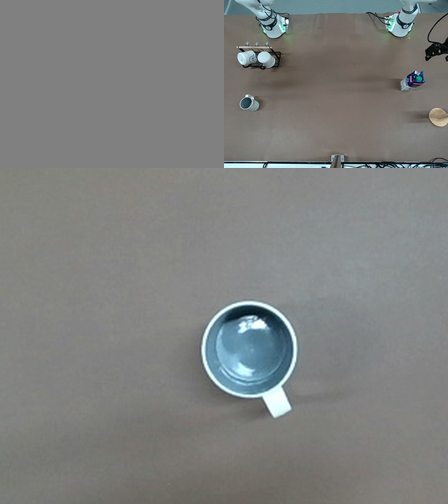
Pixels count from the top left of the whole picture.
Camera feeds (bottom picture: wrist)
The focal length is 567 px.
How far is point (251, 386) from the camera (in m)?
0.55
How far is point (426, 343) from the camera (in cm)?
56.9
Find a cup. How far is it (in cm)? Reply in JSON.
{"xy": [250, 349], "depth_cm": 56.6}
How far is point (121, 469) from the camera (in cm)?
58.7
